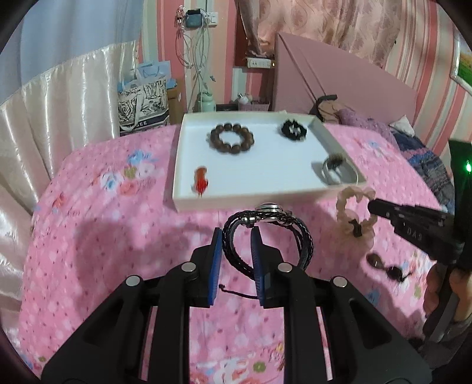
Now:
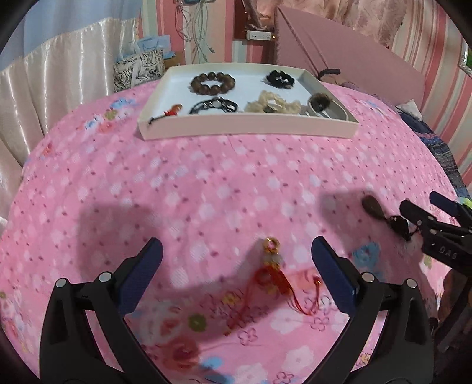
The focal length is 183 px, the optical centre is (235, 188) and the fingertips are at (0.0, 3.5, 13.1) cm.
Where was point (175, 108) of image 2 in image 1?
[202, 173]
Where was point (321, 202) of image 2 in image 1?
[339, 265]
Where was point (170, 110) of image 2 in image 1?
[199, 178]
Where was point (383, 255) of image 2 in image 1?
[382, 297]
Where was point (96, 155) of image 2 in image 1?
[128, 225]
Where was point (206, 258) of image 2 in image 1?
[261, 323]
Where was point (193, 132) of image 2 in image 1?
[227, 205]
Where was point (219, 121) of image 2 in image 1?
[252, 198]
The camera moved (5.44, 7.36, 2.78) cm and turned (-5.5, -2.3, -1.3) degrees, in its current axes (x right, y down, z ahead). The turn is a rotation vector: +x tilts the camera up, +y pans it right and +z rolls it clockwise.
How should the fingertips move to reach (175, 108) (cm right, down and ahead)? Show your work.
Same point in image 1: (202, 173)
Lens distortion: too large to triangulate
Depth ≈ 26.2 cm
Right of the camera ≈ -9.6 cm
Down from the camera ≈ -12.7 cm
Offset = (right, down, depth) − fingertips = (-9.6, -12.7, 26.2) − (0.0, 3.5, 13.1) = (-9.6, -16.2, 13.1) cm
Between the fingers? no
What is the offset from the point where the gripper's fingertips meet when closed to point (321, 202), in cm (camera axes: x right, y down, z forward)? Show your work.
Same point in image 1: (339, 265)
Lens distortion: too large to triangulate
Depth ≈ 17.8 cm
Right of the camera ≈ 9.1 cm
Down from the camera ≈ 1.5 cm
Offset = (right, down, depth) − fingertips = (9.1, 1.5, 17.8) − (0.0, 3.5, 13.1) = (9.1, -2.0, 4.7) cm
Between the fingers? no
